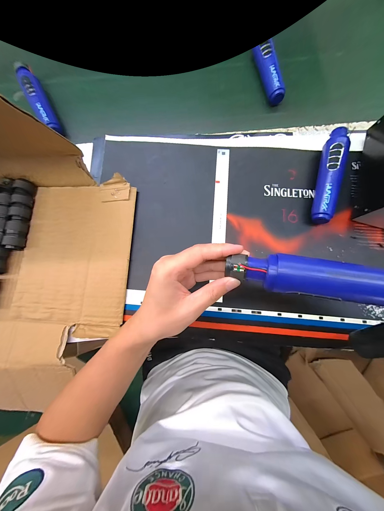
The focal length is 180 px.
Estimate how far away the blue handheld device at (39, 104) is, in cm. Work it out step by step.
Opposite edges: (19, 62), (57, 132)
Actual size ≈ 17.3 cm
Size in pixels = sqrt((57 - 19)^2 + (132 - 62)^2) = 80 px
Distance = focal length * actual size / size in pixels = 180 * 17.3 / 80 = 38.9 cm
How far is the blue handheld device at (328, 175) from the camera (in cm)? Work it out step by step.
Opposite edges: (340, 126), (318, 224)
Actual size ≈ 17.9 cm
Size in pixels = sqrt((340 - 318)^2 + (224 - 126)^2) = 100 px
Distance = focal length * actual size / size in pixels = 180 * 17.9 / 100 = 32.2 cm
